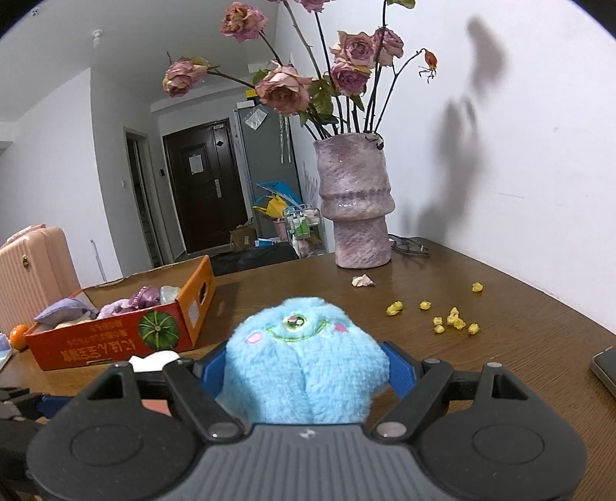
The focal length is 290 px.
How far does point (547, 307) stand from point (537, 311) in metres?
0.023

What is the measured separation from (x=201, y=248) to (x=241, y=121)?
104.87 inches

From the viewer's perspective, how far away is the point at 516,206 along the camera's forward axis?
342 mm

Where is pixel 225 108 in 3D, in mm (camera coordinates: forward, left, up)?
(4039, 1404, 2830)

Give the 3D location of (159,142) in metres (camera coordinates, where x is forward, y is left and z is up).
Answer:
(3.970, 2.529, 2.282)

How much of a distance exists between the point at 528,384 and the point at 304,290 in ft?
1.190

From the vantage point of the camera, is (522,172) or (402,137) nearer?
(522,172)

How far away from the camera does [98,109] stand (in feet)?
6.619

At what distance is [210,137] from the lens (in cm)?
418.1

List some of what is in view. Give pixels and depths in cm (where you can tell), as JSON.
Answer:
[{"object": "pink suitcase", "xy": [31, 270]}, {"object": "dark phone", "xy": [606, 370]}, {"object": "fluffy blue plush toy", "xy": [304, 358], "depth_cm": 12.0}, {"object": "petal", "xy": [362, 280], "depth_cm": 44.5}]

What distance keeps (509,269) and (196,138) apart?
16.201 ft

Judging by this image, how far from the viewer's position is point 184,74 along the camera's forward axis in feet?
1.016

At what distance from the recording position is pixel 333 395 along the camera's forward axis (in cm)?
10.8

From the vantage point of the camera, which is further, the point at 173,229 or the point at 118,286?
the point at 173,229

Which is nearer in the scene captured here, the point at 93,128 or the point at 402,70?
the point at 402,70

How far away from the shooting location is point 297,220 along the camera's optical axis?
6.575 feet

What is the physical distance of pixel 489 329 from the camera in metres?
0.276

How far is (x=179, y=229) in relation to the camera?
4.584 metres
